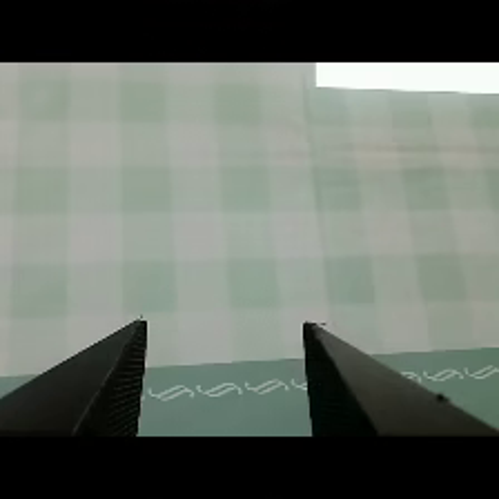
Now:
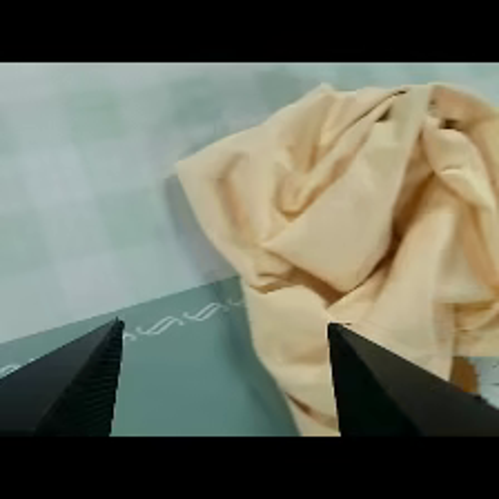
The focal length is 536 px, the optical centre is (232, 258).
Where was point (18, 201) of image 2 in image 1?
[261, 251]
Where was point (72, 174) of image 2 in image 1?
[306, 236]
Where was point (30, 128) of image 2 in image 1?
[279, 193]
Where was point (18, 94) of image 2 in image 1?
[274, 166]
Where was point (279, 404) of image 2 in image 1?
out of view
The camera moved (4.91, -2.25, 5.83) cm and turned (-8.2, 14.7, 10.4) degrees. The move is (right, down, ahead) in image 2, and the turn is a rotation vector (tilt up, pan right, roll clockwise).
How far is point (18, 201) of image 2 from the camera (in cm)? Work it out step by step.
Match in image 1: (261, 251)
Lens distortion: small
Corrected for the turn = (261, 251) rotated by (8.2, -14.7, -10.4) degrees = (113, 180)
Disparity in x = 113 - 18 = 95 px
Pixels from centre = 113 - 232 = -119 px
Depth = (focal length · move right - pixels from centre · move ahead) / disparity = (536 · 4.91 - (-119) · 5.83) / 95 = (2631.76 - (-693.77)) / 95 = 3325.53 / 95 = 35.0 cm
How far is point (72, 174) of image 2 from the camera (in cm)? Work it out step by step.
Match in image 1: (306, 236)
Lens distortion: small
Corrected for the turn = (306, 236) rotated by (8.2, -14.7, -10.4) degrees = (156, 158)
Disparity in x = 156 - 72 = 84 px
Pixels from centre = 156 - 232 = -76 px
Depth = (focal length · move right - pixels from centre · move ahead) / disparity = (536 · 4.91 - (-76) · 5.83) / 84 = (2631.76 - (-443.08)) / 84 = 3074.84 / 84 = 36.6 cm
